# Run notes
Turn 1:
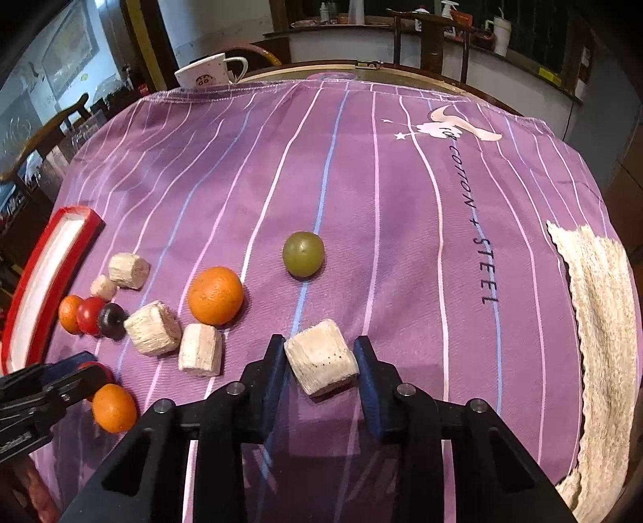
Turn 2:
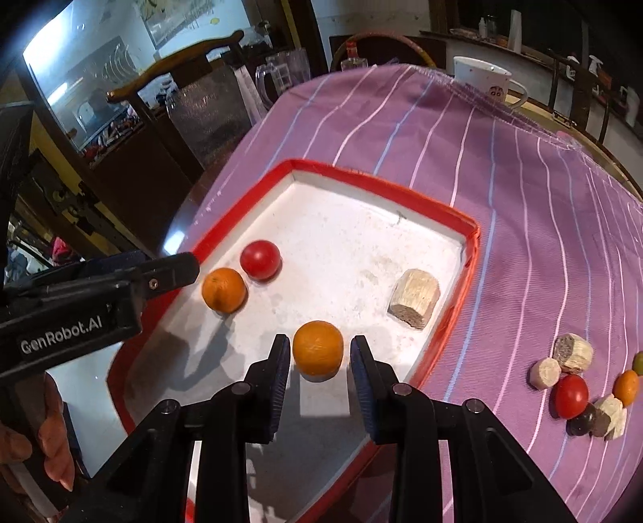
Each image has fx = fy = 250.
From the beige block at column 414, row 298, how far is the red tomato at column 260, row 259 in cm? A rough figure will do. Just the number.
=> 11
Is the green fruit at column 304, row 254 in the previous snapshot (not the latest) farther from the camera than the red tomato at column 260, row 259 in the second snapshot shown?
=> No.
